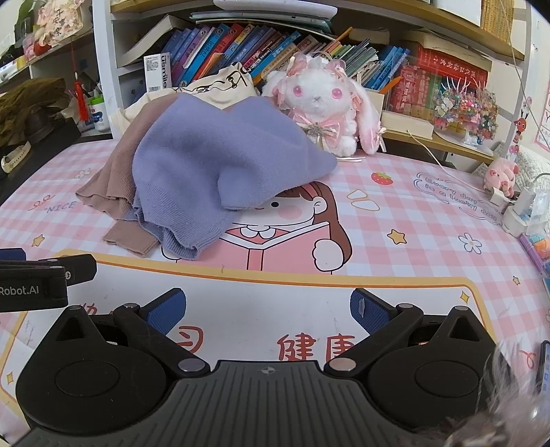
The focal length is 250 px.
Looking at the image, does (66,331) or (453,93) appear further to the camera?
(453,93)

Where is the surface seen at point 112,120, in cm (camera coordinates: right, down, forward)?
(-33.1, -23.5, 44.6)

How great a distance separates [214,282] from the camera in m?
0.234

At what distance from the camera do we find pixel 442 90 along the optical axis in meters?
0.402

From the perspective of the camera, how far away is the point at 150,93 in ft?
1.436

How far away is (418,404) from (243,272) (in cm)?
21.3

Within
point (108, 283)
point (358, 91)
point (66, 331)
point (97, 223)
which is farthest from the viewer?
point (358, 91)

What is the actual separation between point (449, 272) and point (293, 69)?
371mm

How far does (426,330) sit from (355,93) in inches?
15.46

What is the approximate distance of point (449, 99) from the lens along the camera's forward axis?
400 millimetres

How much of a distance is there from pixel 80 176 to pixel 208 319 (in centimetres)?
40.4

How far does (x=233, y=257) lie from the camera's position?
0.257 meters

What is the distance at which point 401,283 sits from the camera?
0.231 meters

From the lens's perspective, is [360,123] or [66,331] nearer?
[66,331]

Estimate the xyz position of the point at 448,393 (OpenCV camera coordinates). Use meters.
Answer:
(0.040, 0.036, 0.037)

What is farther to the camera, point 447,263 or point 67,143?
point 67,143

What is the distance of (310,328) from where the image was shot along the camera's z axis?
0.200 metres

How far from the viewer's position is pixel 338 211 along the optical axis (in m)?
0.316

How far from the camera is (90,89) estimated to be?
1.969 ft

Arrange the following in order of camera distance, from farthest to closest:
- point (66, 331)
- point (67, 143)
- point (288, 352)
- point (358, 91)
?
1. point (67, 143)
2. point (358, 91)
3. point (288, 352)
4. point (66, 331)

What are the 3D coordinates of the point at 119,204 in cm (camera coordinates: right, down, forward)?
(-19.3, -3.3, 29.9)

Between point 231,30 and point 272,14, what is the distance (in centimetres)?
11.1

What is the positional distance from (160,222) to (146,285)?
0.217 ft
